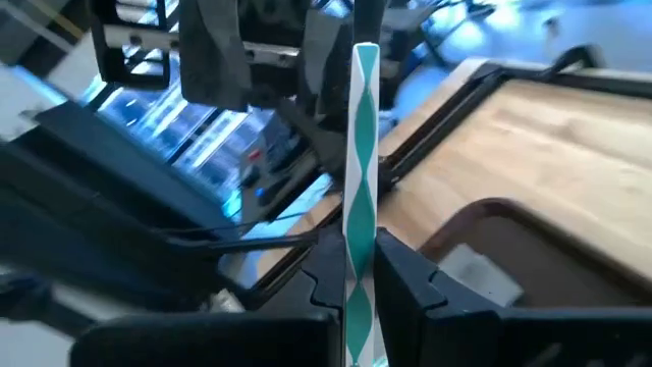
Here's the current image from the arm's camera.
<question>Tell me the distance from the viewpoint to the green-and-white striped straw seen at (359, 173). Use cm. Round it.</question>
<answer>About 10 cm</answer>
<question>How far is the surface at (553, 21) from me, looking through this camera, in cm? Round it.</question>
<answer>About 209 cm</answer>
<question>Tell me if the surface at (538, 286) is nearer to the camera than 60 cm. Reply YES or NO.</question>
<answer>YES</answer>
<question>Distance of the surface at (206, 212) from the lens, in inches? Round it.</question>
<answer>About 119 in</answer>
